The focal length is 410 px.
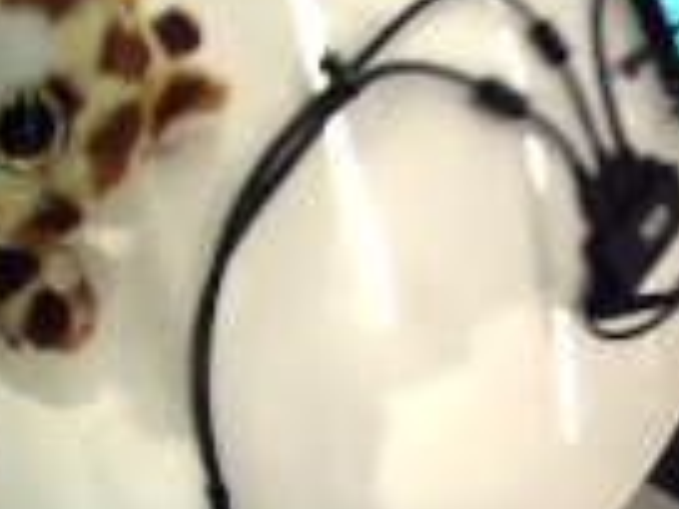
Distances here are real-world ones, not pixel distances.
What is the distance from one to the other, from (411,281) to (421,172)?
4.0 cm

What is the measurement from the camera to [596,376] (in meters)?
0.192

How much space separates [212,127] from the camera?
0.115 metres

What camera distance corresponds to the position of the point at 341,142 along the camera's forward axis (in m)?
0.131

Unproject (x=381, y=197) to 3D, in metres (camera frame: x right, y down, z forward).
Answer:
(0.014, -0.019, 0.138)

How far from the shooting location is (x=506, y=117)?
0.490 feet

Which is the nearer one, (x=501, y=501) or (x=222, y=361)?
(x=222, y=361)

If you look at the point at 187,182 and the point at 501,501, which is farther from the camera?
the point at 501,501

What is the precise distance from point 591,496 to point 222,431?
9.84 inches

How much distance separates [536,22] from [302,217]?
13.4 centimetres

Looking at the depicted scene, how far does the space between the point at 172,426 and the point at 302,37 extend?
13.6 cm

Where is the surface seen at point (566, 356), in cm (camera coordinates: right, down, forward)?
(11.2, 5.3, 18.0)

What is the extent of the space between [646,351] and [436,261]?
180mm

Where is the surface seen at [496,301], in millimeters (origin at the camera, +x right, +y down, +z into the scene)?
(64, 20, 160)

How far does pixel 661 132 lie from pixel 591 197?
9.1 centimetres

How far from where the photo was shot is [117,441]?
12.1 centimetres

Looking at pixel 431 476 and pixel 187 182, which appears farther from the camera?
pixel 431 476

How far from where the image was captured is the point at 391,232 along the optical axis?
141 mm

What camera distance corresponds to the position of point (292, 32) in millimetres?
117

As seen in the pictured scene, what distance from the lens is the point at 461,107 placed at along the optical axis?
5.64 inches

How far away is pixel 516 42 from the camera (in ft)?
0.485
